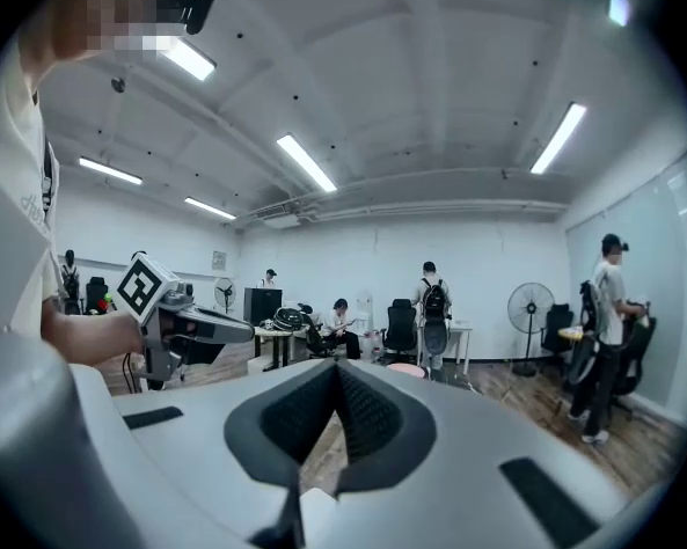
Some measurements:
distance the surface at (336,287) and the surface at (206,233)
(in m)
~3.963 m
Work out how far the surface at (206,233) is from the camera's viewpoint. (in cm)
408.2 cm, roughly.
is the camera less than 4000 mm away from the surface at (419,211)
yes
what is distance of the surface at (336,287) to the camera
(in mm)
3599 mm, roughly.
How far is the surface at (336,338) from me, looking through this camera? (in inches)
I'd estimate 99.8 in.
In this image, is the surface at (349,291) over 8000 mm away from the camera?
no
